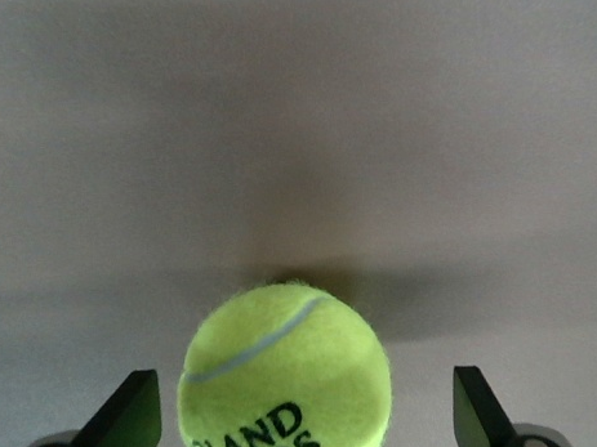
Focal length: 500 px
What's the straight-line gap from fingertip to the tennis ball at <286, 380>? 3 cm
